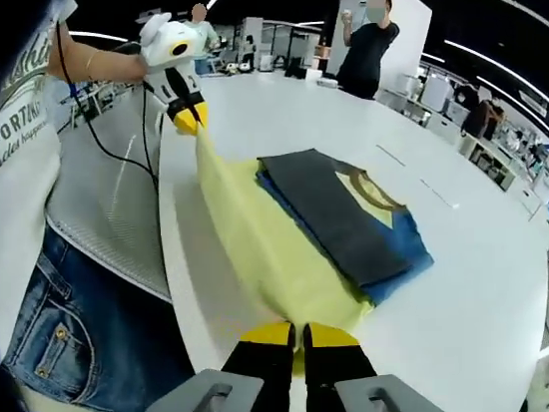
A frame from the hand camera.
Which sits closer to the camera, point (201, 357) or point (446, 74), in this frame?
point (201, 357)
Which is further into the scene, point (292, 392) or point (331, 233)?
point (331, 233)
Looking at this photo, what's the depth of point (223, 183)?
approximately 20.8 centimetres
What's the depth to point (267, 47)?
approximately 452.8 centimetres
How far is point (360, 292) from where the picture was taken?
approximately 22.0 centimetres
